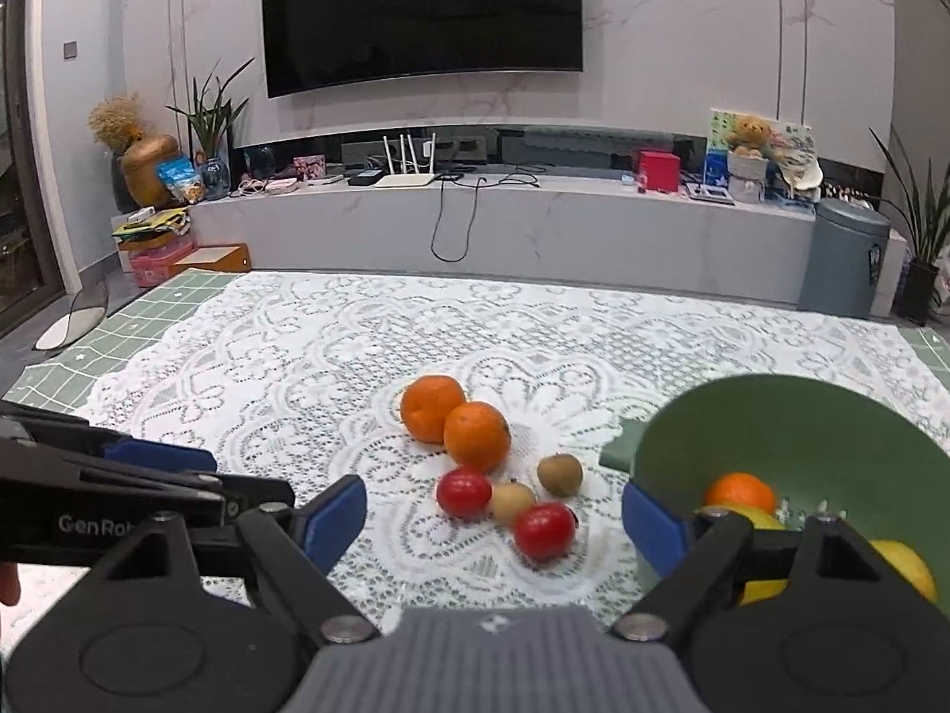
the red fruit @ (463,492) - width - 31 millimetres.
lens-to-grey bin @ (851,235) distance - 1108 millimetres.
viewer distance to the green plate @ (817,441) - 260 millimetres.
